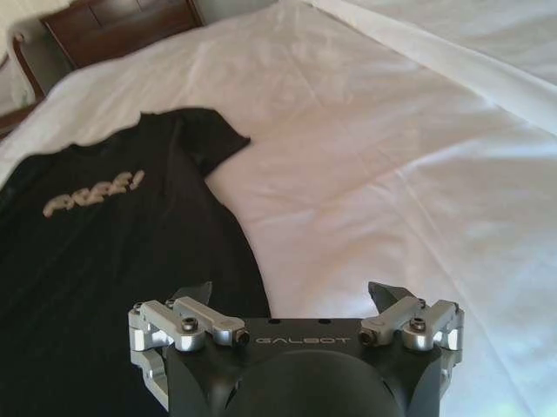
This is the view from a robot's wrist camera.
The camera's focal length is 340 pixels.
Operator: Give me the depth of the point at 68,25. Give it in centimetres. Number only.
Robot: 266.2
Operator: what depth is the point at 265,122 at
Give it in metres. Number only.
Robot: 0.579
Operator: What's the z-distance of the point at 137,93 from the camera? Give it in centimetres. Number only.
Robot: 93.3
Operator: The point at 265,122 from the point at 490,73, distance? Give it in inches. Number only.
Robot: 12.8
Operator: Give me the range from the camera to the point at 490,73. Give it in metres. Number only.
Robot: 0.422
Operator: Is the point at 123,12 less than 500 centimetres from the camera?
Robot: yes
